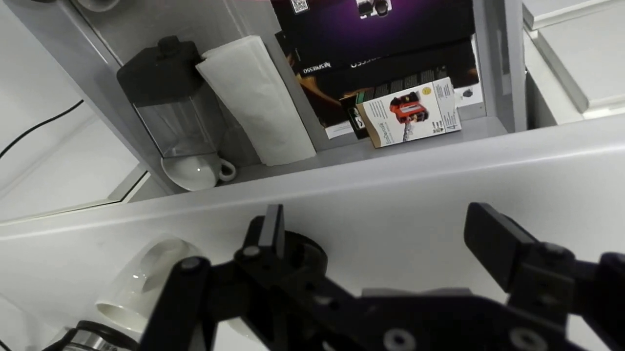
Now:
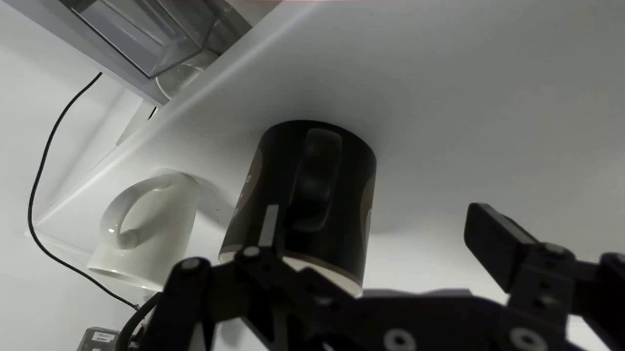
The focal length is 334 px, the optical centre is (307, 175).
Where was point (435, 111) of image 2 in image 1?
[366, 248]
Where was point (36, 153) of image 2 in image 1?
out of view
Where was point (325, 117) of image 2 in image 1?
[307, 235]
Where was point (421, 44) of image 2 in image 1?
[367, 219]
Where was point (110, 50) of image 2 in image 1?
[132, 125]
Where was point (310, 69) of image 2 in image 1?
[310, 213]
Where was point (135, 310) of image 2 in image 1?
out of view
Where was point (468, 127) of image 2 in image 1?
[380, 259]
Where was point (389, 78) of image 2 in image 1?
[348, 228]
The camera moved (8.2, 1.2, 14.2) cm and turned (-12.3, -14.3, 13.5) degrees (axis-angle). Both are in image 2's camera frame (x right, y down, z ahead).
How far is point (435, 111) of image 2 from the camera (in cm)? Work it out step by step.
In image 1: (366, 248)
Lens distortion: small
Corrected for the turn = (366, 248) rotated by (12.3, 14.3, -13.5) degrees = (464, 151)
Disparity in y = 151 - 111 = 40 px
Pixels from centre = 151 - 175 = -24 px
Depth = (focal length × move down - pixels from centre × move ahead) / disparity = (334 × 1.2 - (-24) × 14.2) / 40 = (400.8 - (-340.8)) / 40 = 741.6 / 40 = 18.5 cm
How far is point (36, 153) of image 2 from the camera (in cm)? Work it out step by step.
In image 1: out of view, so can't triangulate
Depth by eye ≈ 85.7 cm
